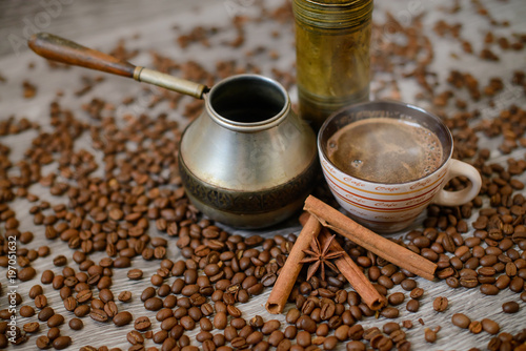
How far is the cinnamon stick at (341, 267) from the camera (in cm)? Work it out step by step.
Endpoints: (312, 239), (386, 303)
True span ≈ 6.1 cm
Apparent span = √((386 - 312)² + (303 - 239)²) = 98 px
Focal length ≈ 980 px
Distance = focal length × true span / apparent span = 980 × 6.1 / 98 = 61.0 cm
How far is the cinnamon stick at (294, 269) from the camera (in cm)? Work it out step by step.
Endpoints: (316, 217), (270, 313)
True span ≈ 6.7 cm
Apparent span = √((316 - 270)² + (313 - 217)²) = 106 px
Distance = focal length × true span / apparent span = 980 × 6.7 / 106 = 61.9 cm
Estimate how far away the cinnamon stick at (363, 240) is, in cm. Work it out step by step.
Endpoints: (304, 203), (434, 275)
True span ≈ 9.4 cm
Apparent span = √((434 - 304)² + (275 - 203)²) = 149 px
Distance = focal length × true span / apparent span = 980 × 9.4 / 149 = 61.8 cm
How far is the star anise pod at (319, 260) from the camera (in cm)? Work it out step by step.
Endpoints: (334, 235), (307, 280)
True span ≈ 3.4 cm
Apparent span = √((334 - 307)² + (280 - 235)²) = 52 px
Distance = focal length × true span / apparent span = 980 × 3.4 / 52 = 64.1 cm
